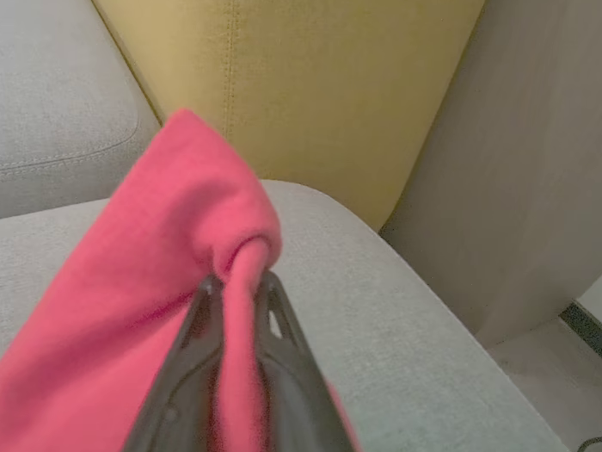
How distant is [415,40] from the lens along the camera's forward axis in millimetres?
450

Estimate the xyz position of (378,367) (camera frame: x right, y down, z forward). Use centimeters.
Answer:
(4.1, 7.5, 23.0)

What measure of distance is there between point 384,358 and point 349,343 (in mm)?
20

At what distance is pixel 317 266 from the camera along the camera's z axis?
29.2cm

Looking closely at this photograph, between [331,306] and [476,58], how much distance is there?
0.379 m

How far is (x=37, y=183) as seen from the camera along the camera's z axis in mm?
377

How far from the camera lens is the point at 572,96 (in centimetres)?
43.9

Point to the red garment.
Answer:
[88, 355]

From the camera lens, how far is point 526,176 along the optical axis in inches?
19.53

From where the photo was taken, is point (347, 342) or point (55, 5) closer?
point (347, 342)

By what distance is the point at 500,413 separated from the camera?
8.65 inches

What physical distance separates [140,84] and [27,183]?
26.1 cm

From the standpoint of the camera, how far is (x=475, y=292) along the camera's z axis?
594mm

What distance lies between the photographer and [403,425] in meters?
0.203

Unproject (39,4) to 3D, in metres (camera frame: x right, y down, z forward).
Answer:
(-0.395, -0.338, 0.602)

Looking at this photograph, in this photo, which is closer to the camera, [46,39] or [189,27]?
[189,27]

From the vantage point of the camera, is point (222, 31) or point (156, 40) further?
point (156, 40)

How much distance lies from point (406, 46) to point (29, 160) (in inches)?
15.14
